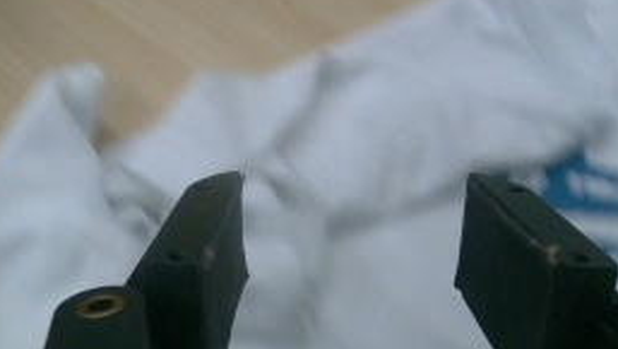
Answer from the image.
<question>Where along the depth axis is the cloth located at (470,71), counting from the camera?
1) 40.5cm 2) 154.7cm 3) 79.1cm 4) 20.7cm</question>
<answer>4</answer>
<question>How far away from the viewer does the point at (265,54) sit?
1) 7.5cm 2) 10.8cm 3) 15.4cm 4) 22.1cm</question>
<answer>4</answer>
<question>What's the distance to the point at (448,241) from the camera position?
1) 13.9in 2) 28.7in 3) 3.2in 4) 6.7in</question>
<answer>4</answer>
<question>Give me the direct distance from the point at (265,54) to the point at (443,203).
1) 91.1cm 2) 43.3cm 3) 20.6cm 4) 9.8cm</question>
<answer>4</answer>
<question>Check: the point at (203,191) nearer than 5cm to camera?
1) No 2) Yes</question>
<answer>1</answer>
